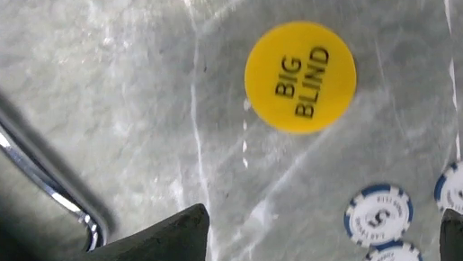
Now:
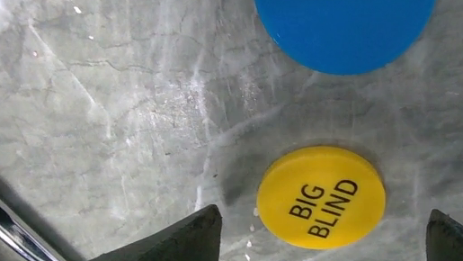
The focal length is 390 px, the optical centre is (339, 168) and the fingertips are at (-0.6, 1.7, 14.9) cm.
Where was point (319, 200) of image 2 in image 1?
[298, 73]
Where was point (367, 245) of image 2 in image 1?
[350, 128]
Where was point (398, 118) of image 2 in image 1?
out of view
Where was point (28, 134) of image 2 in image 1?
[36, 49]
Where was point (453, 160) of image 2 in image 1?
[402, 21]
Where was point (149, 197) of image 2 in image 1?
[148, 105]
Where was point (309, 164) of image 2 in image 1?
[283, 36]
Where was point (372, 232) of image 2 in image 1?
[352, 110]
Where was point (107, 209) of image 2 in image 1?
[111, 126]
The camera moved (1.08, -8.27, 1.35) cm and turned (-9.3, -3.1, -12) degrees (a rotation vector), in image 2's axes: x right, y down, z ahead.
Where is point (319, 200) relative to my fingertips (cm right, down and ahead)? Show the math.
In image 1: (298, 73)
Lens distortion: small
With the camera's turn undone = (298, 73) rotated by (9.3, 3.1, 12) degrees = (346, -1)
Disparity in y = -1 - 200 = -201 px
Pixels from centre = -1 - 168 = -169 px
Depth = (focal length * move down - pixels from centre * move ahead) / disparity = (390 * (-8.27) - (-169) * 1.35) / (-201) = (-3225.3 - (-228.15)) / (-201) = -2997.15 / (-201) = 14.9 cm
Right of the camera = (x - centre x) * depth / focal length = (319 - 339) * 14.9 / 390 = -0.8 cm
Down from the camera = (y - centre y) * depth / focal length = (200 - 168) * 14.9 / 390 = 1.2 cm
Offset = (right, down, depth) - fingertips = (-0.8, 1.2, 14.9) - (-0.6, 1.7, 14.9) = (-0.2, -0.5, 0.0) cm
If I closed now, would that point be between the fingertips? yes
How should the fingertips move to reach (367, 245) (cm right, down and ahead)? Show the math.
In image 1: (350, 128)
Lens distortion: small
With the camera's turn undone = (350, 128) rotated by (9.3, 3.1, 12) degrees = (387, 68)
Disparity in y = 68 - 245 = -177 px
Pixels from centre = 68 - 168 = -100 px
Depth = (focal length * move down - pixels from centre * move ahead) / disparity = (390 * (-8.27) - (-100) * 1.35) / (-177) = (-3225.3 - (-135)) / (-177) = -3090.3 / (-177) = 17.5 cm
Right of the camera = (x - centre x) * depth / focal length = (367 - 339) * 17.5 / 390 = 1.3 cm
Down from the camera = (y - centre y) * depth / focal length = (245 - 168) * 17.5 / 390 = 3.5 cm
Offset = (right, down, depth) - fingertips = (1.3, 3.5, 17.5) - (-0.6, 1.7, 14.9) = (1.9, 1.8, 2.6) cm
If I closed now, would that point be between the fingertips? no
